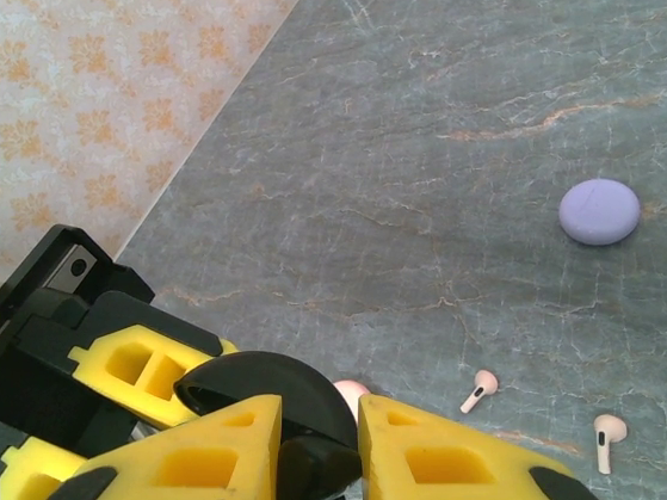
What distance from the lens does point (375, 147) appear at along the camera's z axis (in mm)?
483

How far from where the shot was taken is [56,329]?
12.5 cm

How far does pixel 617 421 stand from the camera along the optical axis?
27.6 cm

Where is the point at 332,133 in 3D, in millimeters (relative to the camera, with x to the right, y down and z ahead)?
(-2, -132, 526)

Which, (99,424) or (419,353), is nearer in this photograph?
(99,424)

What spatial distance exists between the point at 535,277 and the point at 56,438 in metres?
0.311

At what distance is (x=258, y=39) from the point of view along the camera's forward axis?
0.770 metres

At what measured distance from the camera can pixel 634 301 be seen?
1.007 feet

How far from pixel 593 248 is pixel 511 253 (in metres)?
0.055

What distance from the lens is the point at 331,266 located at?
1.450 ft

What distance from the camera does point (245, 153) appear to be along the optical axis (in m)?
0.593

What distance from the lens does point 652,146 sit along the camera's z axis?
1.131 ft

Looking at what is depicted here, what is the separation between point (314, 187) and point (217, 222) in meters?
0.137

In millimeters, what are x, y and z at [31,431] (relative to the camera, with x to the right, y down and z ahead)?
(-88, 53, 134)

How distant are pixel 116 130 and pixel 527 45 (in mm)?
543

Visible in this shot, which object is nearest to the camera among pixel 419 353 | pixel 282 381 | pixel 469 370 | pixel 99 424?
pixel 282 381

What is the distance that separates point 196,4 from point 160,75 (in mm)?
120

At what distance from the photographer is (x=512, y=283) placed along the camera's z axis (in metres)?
0.351

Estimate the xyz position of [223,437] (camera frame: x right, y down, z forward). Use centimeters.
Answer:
(-1.7, 2.9, 7.2)

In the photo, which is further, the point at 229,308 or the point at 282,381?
the point at 229,308

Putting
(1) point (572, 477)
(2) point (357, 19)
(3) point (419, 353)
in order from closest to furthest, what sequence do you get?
(1) point (572, 477)
(3) point (419, 353)
(2) point (357, 19)

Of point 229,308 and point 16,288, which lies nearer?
point 16,288

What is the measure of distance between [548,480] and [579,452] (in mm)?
270
